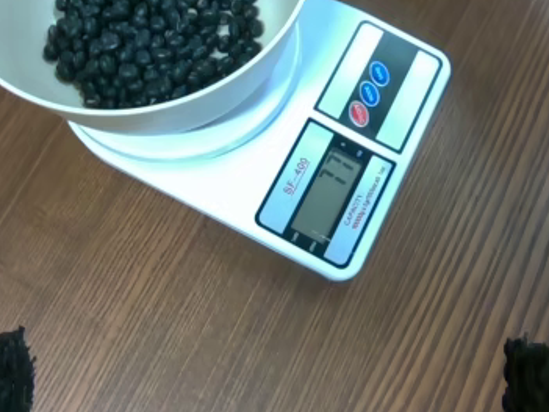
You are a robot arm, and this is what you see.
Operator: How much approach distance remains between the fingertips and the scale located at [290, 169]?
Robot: 0.182 metres.
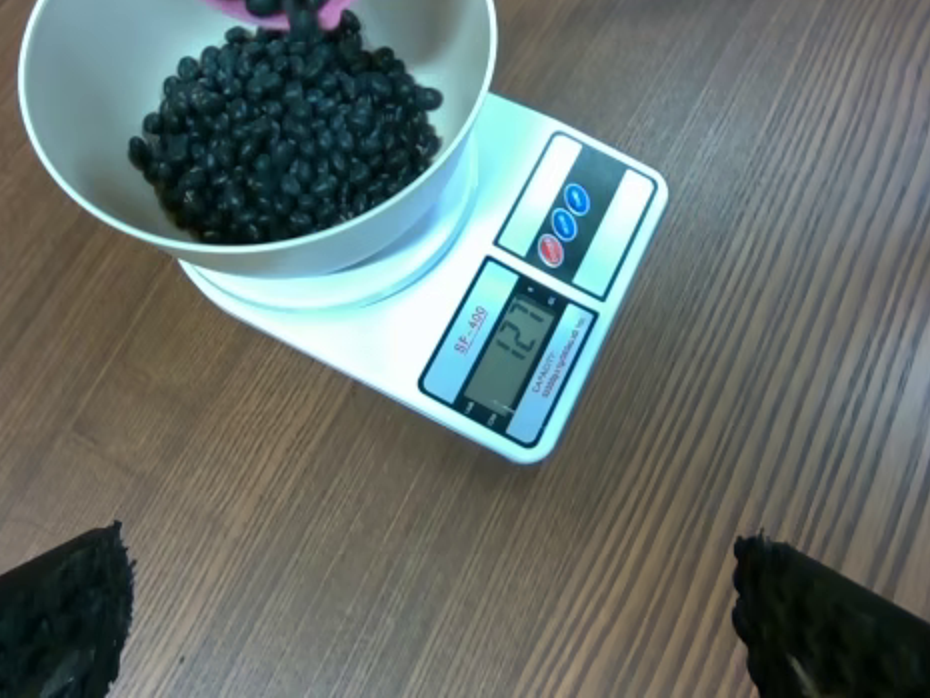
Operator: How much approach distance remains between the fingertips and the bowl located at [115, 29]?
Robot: 0.216 metres.
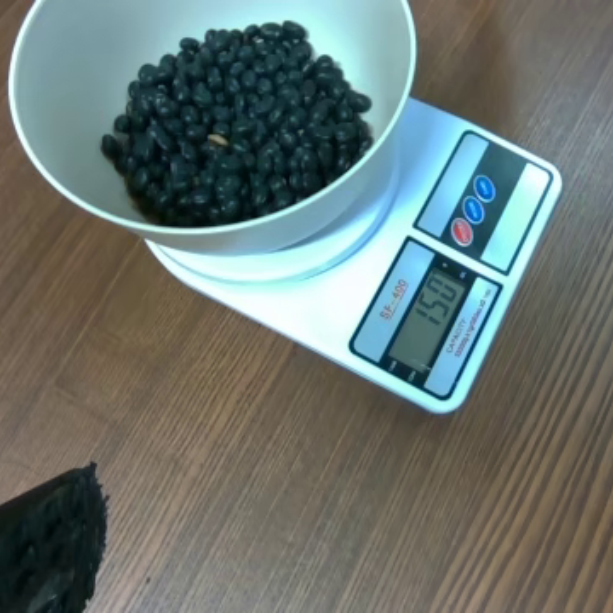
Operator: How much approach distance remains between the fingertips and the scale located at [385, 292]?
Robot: 0.183 metres.
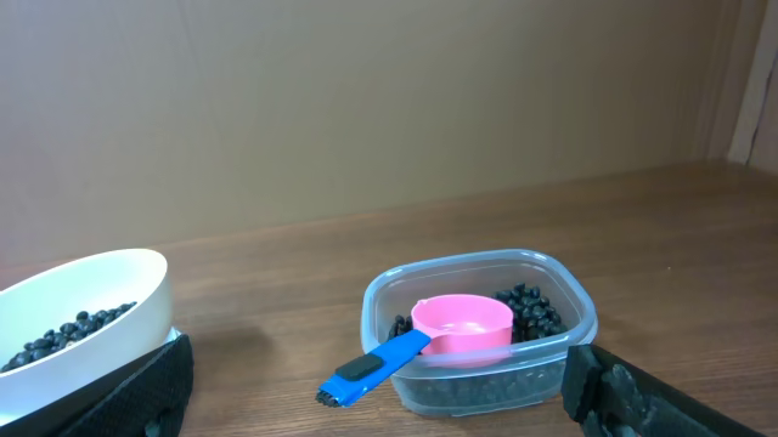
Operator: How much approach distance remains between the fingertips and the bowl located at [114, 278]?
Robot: 0.259 metres.
